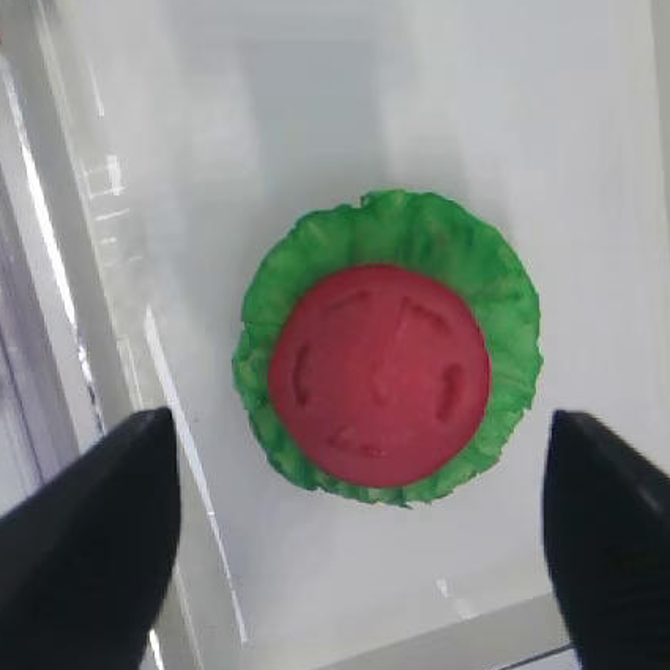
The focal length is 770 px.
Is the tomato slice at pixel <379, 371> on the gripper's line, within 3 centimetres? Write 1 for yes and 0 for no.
0

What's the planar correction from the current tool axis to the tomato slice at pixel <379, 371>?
right 0.8 centimetres; down 7.1 centimetres

